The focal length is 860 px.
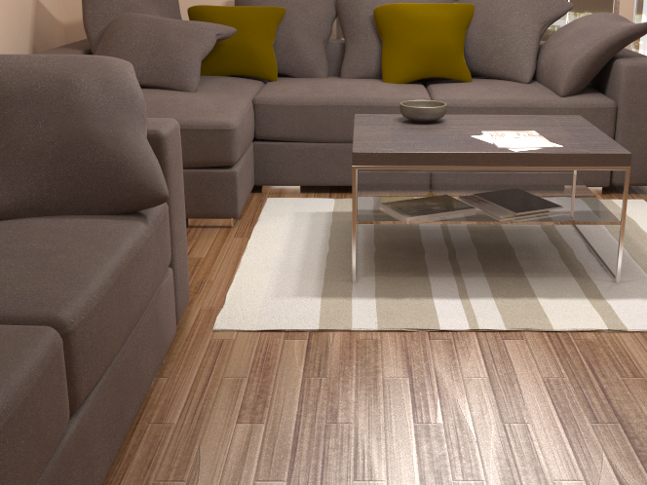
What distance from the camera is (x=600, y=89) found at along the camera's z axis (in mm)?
5025

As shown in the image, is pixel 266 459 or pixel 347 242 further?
pixel 347 242

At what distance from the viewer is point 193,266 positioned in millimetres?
3811

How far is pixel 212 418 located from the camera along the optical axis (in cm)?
258

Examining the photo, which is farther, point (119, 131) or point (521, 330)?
point (521, 330)

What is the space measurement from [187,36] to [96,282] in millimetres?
2978

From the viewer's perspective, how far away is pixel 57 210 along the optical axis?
2558 millimetres

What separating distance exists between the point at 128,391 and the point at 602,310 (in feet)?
5.97

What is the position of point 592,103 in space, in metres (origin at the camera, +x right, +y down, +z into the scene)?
(1.49, -0.77, 4.67)

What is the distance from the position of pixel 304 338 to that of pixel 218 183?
1385 mm

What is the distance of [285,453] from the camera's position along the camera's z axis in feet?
7.84

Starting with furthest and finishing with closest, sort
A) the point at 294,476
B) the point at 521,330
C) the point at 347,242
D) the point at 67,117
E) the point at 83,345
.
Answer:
the point at 347,242 > the point at 521,330 > the point at 67,117 > the point at 294,476 > the point at 83,345

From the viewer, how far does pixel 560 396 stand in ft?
8.69

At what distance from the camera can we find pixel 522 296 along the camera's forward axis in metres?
3.40

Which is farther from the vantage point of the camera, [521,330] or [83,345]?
[521,330]

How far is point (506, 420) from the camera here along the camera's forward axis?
2525 millimetres

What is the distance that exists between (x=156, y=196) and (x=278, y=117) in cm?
224

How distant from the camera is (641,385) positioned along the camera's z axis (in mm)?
2708

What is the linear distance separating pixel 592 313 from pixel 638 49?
3355mm

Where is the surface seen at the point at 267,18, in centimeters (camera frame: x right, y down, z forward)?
(-35, -141, 544)

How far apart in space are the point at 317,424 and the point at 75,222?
35.5 inches

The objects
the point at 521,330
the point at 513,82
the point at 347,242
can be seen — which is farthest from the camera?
the point at 513,82

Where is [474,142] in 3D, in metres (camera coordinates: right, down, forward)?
(0.63, -0.42, 3.55)
